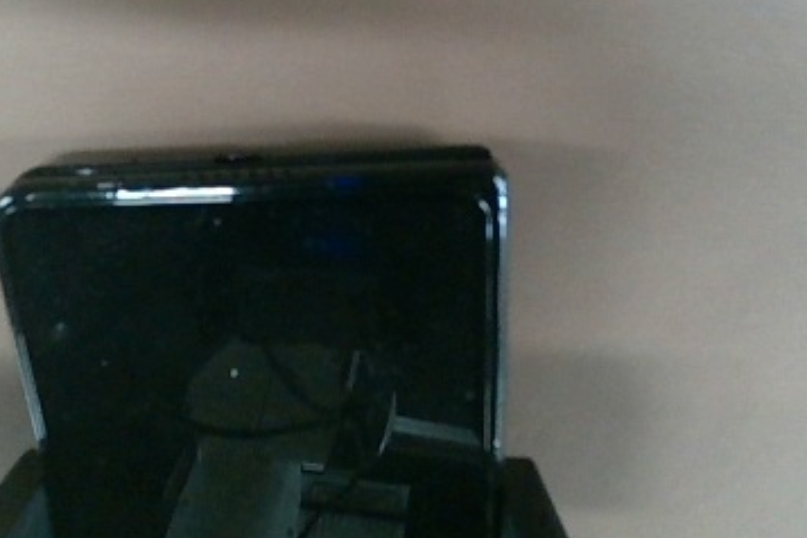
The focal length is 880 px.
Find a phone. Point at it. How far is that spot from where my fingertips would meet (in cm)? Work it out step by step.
Where the fingertips would meet: at (287, 489), depth: about 16.4 cm
Phone: at (227, 313), depth: about 12.3 cm
Ahead = object depth - fingertip depth = 12.3 - 16.4 = -4.1 cm
Right of the fingertips: about -0.6 cm
Down from the fingertips: about -4.0 cm
Distance = sqrt(ahead^2 + right^2 + down^2) = sqrt((-4.1)^2 + (-0.6)^2 + (-4.0)^2) = 5.8 cm
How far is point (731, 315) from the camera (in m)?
0.140
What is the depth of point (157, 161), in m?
0.122
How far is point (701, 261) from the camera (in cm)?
13.6
